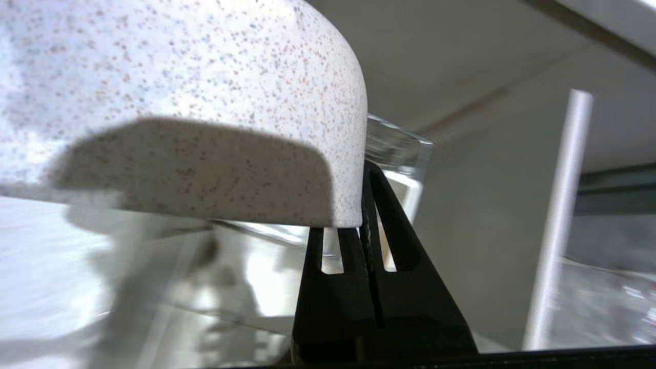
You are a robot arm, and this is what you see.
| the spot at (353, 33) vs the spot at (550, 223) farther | the spot at (353, 33) |
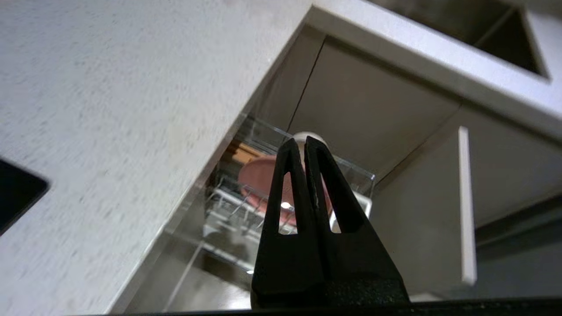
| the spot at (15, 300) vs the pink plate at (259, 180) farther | the pink plate at (259, 180) |
